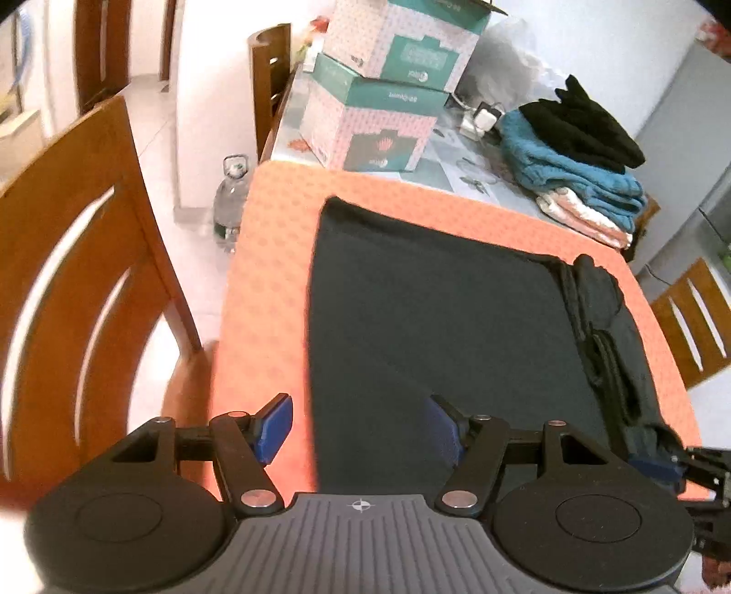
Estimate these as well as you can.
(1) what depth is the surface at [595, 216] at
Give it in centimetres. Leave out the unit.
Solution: 57.5
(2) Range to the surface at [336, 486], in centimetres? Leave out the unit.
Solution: 22.8
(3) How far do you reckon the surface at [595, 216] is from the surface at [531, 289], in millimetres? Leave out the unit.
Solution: 347
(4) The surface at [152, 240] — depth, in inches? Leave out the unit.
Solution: 15.7
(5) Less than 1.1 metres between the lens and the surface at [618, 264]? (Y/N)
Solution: Y
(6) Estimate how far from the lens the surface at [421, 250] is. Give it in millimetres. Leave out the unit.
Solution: 399
